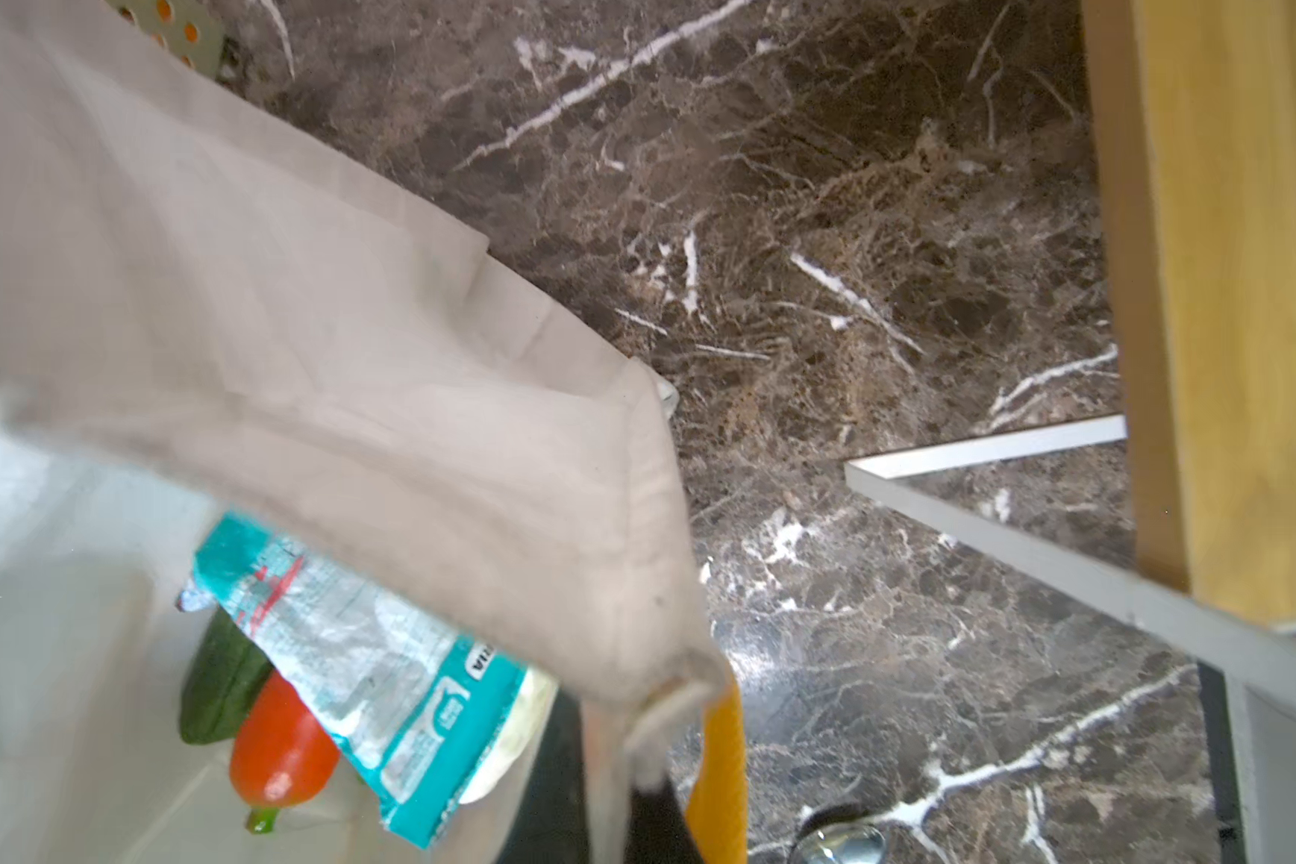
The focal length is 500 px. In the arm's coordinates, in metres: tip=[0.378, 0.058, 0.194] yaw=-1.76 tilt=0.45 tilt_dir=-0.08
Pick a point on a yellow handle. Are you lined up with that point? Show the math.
Yellow handle: at (721, 781)
Spot straight below the gripper: (612, 503)
Offset right in the picture ≈ 0.022 m
Offset up in the picture ≈ -0.007 m
Picture right, in the arm's axes = (cos(yaw), sin(yaw)) = (cos(-1.76), sin(-1.76)) = (-0.188, -0.982)
Picture up, in the arm's axes = (-sin(yaw), cos(yaw)) = (0.982, -0.188)
Move = offset right * picture right + offset up * picture up = 0.022 * (-0.188, -0.982) + (-0.007) * (0.982, -0.188) = (-0.011, -0.020) m
Goal = tip + move = (0.378, 0.058) + (-0.011, -0.020) = (0.367, 0.038) m
Distance to move = sqrt((-0.011)^2 + (-0.020)^2) = 0.023 m
Lined up (within 0.02 m)? 0.023 >= 0.02, so no
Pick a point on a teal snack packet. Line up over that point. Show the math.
Teal snack packet: at (408, 691)
Spot straight below the gripper: (612, 503)
Offset right in the picture ≈ -0.058 m
Offset up in the picture ≈ -0.027 m
Picture right, in the arm's axes = (cos(yaw), sin(yaw)) = (cos(-1.76), sin(-1.76)) = (-0.188, -0.982)
Picture up, in the arm's axes = (-sin(yaw), cos(yaw)) = (0.982, -0.188)
Move = offset right * picture right + offset up * picture up = -0.058 * (-0.188, -0.982) + (-0.027) * (0.982, -0.188) = (-0.016, 0.062) m
Goal = tip + move = (0.378, 0.058) + (-0.016, 0.062) = (0.362, 0.120) m
Distance to move = sqrt((-0.016)^2 + 0.062^2) = 0.064 m
Lined up already (within 0.02 m)? 0.064 >= 0.02, so no
